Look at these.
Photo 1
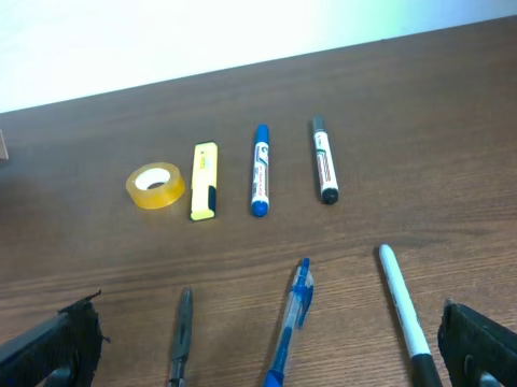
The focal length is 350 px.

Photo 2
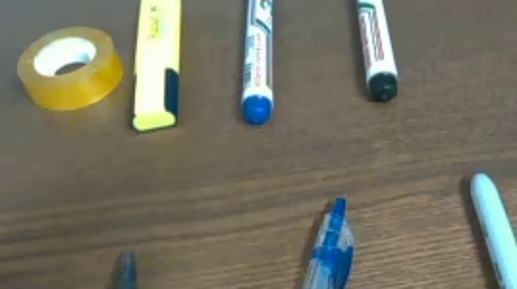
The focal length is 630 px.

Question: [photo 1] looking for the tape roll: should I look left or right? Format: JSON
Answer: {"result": "left"}

